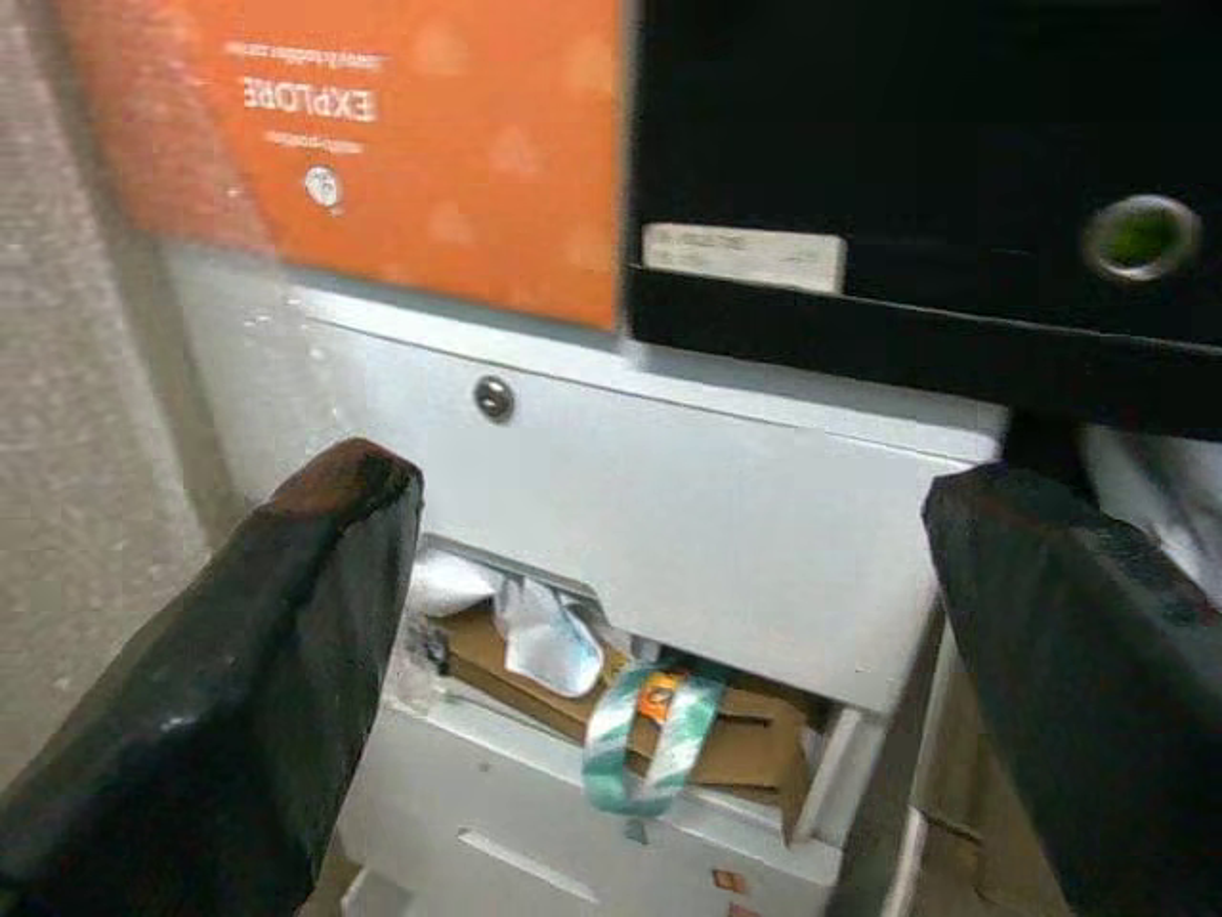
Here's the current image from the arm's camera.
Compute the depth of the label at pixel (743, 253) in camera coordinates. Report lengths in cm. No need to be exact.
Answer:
Approximately 27 centimeters.
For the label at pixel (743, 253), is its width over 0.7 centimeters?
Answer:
Yes.
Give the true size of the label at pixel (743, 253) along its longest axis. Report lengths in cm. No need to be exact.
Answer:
Approximately 7 centimeters.
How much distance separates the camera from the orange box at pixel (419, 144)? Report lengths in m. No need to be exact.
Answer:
Approximately 0.30 meters.
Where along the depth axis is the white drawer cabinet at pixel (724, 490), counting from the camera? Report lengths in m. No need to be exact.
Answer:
Approximately 0.34 meters.
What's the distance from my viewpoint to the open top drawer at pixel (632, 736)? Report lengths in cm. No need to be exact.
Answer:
Approximately 44 centimeters.
